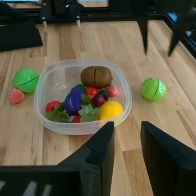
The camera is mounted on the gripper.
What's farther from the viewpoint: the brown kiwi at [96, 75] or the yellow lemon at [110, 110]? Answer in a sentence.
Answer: Between the brown kiwi at [96, 75] and the yellow lemon at [110, 110], the one lying at greater depth is the brown kiwi.
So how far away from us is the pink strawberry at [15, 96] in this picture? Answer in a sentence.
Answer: The pink strawberry at [15, 96] appears at a camera distance of 13 inches.
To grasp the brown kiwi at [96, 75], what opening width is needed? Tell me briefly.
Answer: The brown kiwi at [96, 75] measures 2 inches across.
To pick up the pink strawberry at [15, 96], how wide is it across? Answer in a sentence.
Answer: Side to side, the width of the pink strawberry at [15, 96] is about 1 inch.
